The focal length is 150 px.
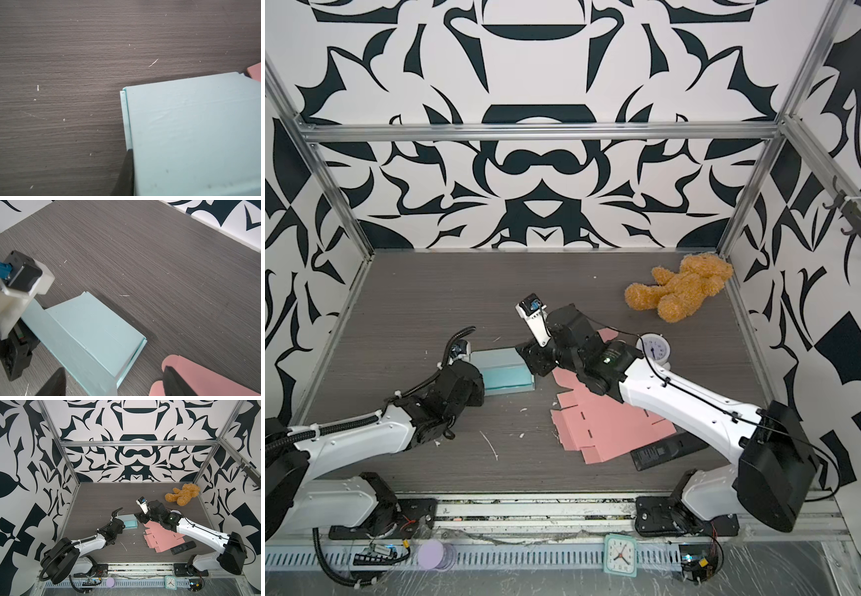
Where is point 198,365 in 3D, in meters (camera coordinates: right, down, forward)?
(0.121, 0.113, 0.291)

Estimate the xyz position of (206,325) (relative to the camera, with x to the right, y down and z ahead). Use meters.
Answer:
(0.154, 0.053, 0.329)

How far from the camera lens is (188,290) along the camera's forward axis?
36.3 cm

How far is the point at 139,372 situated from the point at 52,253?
0.36m

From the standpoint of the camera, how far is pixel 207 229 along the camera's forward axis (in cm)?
45.1

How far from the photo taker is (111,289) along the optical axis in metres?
0.35

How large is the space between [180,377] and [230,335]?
0.964 ft

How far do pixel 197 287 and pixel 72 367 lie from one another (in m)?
0.32

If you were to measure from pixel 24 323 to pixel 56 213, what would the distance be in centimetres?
42.5

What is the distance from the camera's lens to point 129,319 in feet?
1.07

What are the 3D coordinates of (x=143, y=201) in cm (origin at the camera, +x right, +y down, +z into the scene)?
(4.1, -31.4, 50.2)

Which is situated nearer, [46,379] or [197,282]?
[46,379]

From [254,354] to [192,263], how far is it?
0.21m

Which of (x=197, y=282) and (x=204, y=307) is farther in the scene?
(x=197, y=282)

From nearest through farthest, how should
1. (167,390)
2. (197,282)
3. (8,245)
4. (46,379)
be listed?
(167,390) → (46,379) → (197,282) → (8,245)

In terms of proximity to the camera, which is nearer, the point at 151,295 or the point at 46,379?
the point at 46,379

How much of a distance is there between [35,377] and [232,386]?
351 millimetres

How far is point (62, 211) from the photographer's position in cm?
46.9

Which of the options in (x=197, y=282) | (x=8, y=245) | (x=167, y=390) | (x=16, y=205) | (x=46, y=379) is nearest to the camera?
(x=167, y=390)

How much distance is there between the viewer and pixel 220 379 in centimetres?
28.5

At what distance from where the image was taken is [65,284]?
0.35 metres

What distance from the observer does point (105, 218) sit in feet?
1.51

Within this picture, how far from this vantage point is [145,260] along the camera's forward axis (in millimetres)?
393
